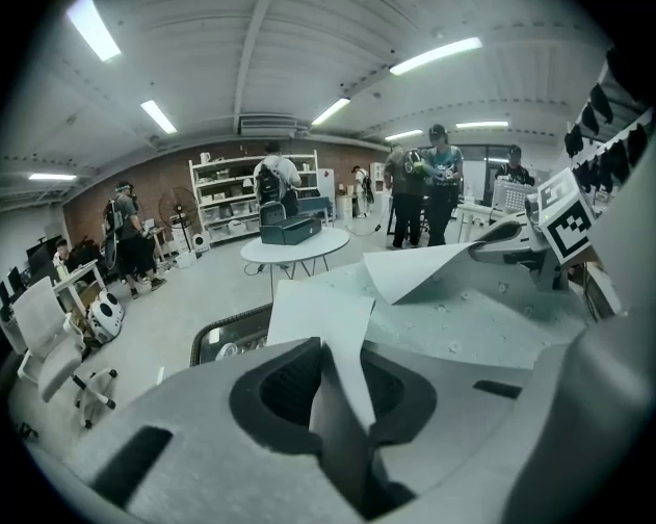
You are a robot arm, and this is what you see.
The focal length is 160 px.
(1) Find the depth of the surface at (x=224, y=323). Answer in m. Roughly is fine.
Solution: About 0.26 m
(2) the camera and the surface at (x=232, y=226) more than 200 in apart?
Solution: No
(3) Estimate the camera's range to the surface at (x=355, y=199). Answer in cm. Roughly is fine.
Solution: About 504 cm
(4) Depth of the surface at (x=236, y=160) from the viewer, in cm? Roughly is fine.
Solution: About 280 cm
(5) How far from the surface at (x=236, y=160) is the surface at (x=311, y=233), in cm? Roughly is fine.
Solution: About 355 cm
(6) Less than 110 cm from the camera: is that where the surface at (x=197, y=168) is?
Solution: No
